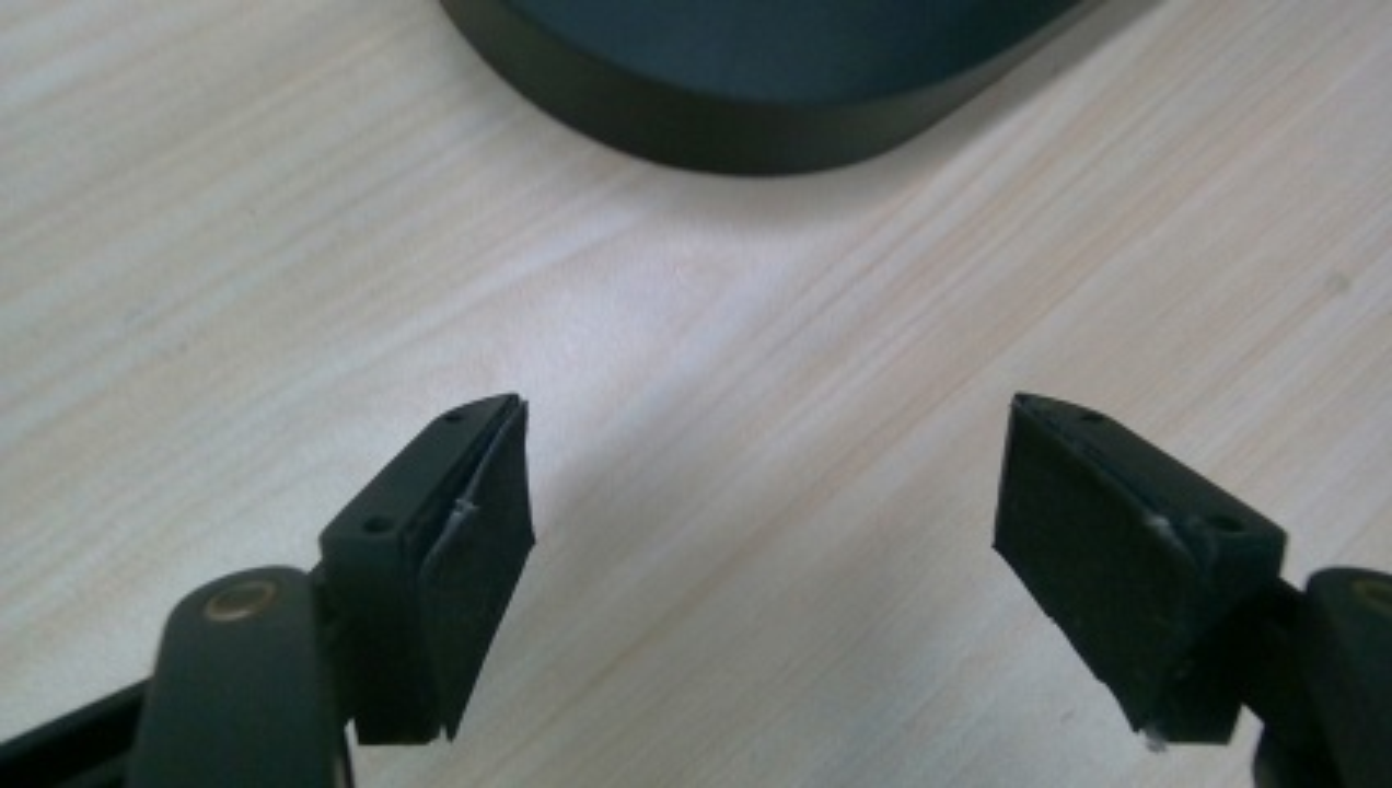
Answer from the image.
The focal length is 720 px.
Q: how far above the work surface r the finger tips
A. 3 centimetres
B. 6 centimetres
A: A. 3 centimetres
